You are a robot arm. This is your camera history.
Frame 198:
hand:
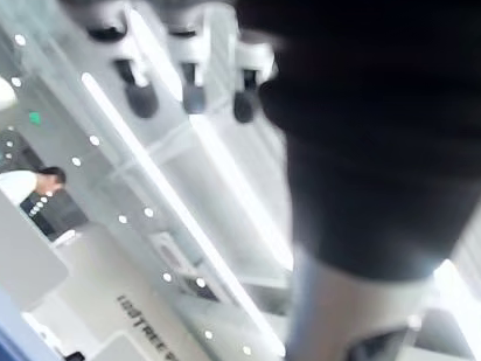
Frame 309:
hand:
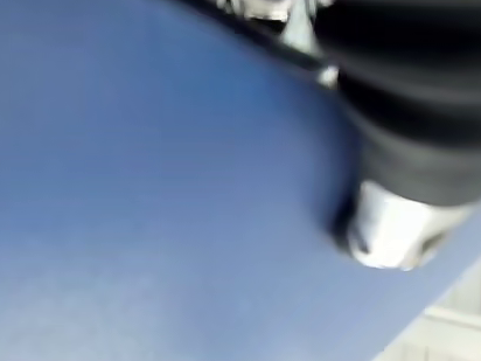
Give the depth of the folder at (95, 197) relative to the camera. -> 2.3in
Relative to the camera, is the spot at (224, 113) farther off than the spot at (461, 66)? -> yes
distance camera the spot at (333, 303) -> 4.0in
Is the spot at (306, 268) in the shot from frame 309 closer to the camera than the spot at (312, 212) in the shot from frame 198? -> no
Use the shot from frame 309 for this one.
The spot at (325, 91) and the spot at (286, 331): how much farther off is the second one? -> 1.3in
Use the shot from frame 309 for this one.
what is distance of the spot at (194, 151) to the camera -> 2.4in
